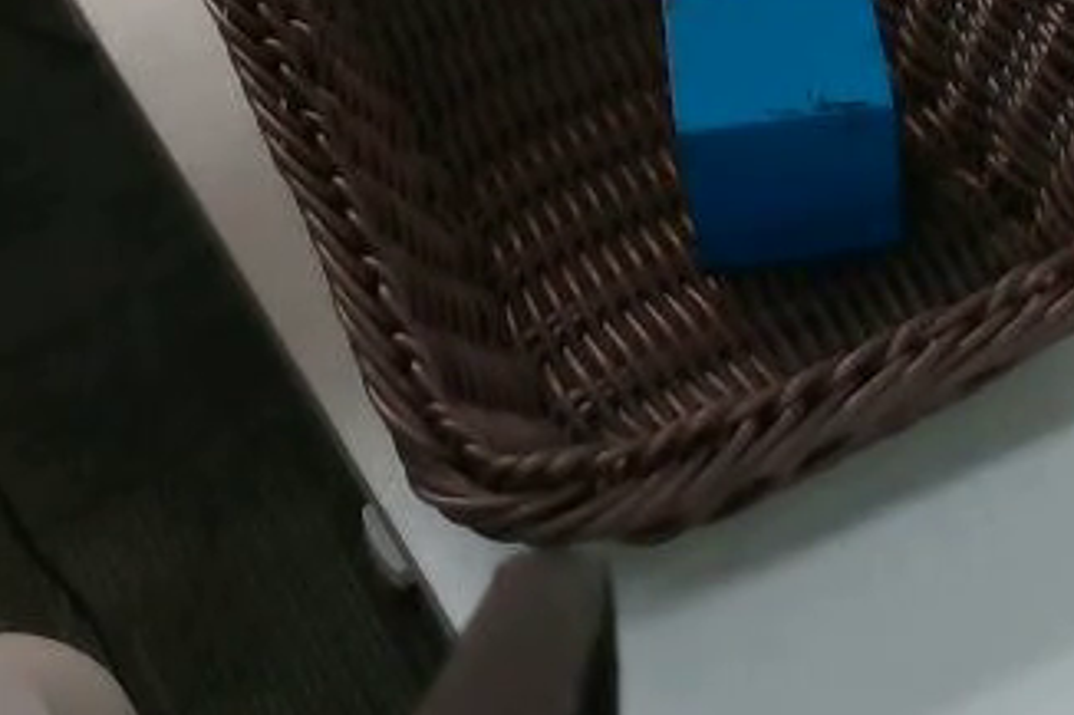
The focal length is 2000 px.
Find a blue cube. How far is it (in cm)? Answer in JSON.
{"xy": [782, 113], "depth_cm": 44.9}
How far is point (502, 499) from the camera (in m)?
0.39
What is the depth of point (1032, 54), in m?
0.48
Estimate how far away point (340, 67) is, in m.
0.51
